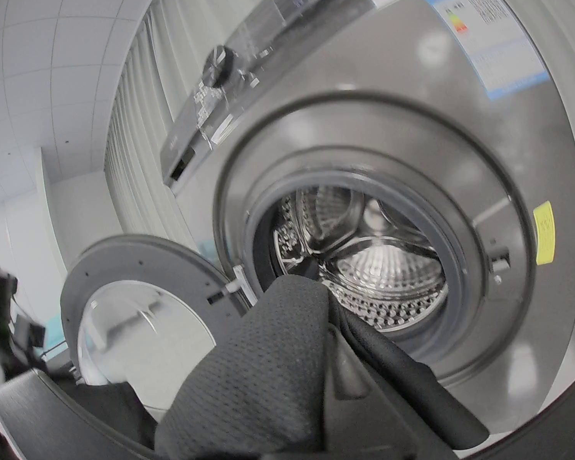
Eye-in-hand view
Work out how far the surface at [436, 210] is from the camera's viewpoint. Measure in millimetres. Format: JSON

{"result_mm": 151}

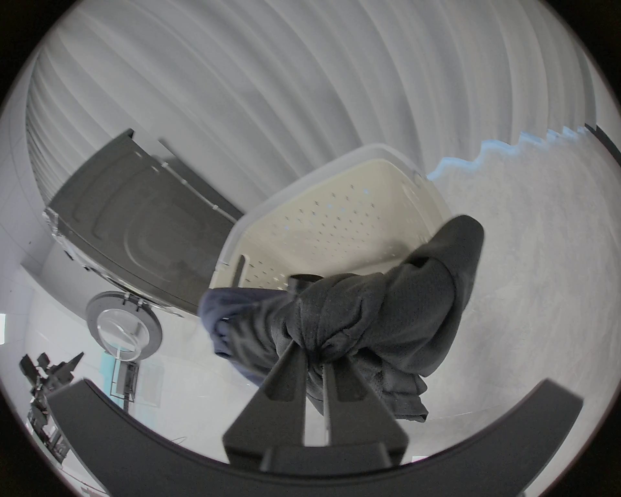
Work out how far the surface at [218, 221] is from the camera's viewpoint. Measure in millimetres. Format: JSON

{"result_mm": 609}

